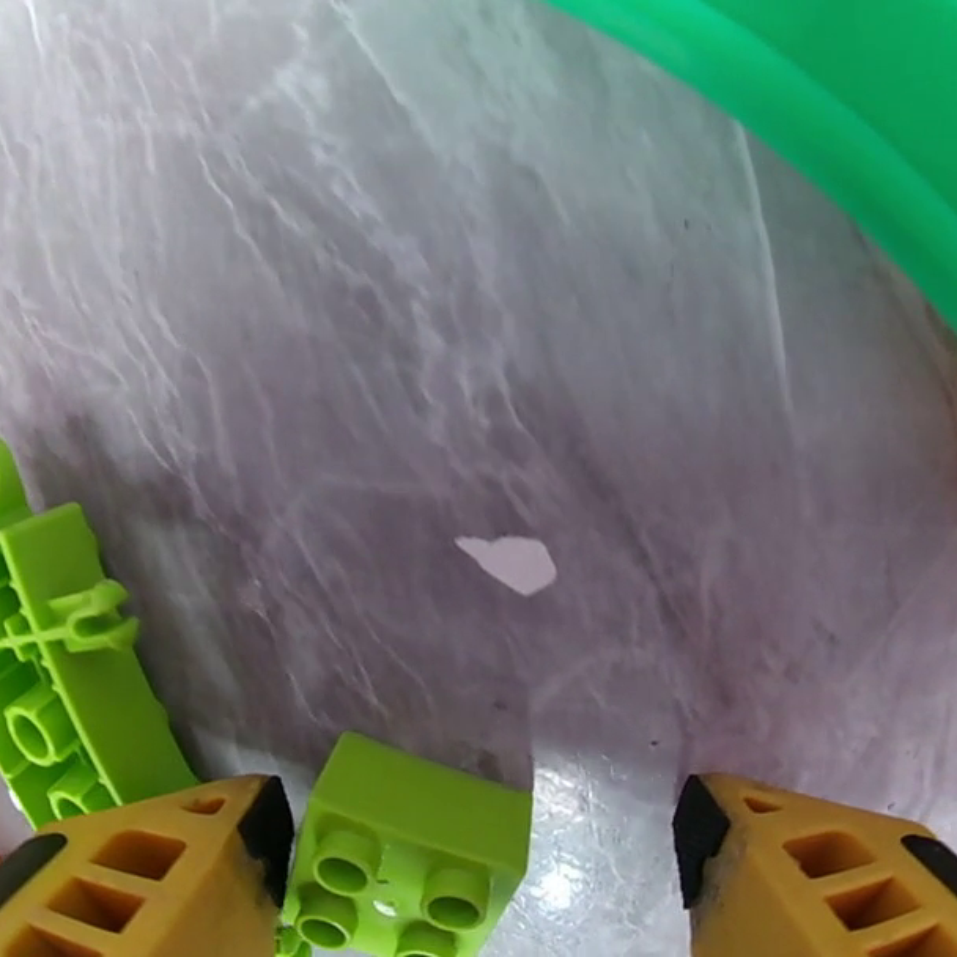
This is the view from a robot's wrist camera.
How far to the side of the end effector does the small lime green brick lie in inches? Digits only. Positive means left.
0.4
The green bin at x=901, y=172 sideways from the fingers: how far in inches? Digits only. Positive means left.
-1.4
State the up/down offset of the green bin from the gripper's pointing line in the tool frame. (in inches) Digits only. Positive means down.
-3.5
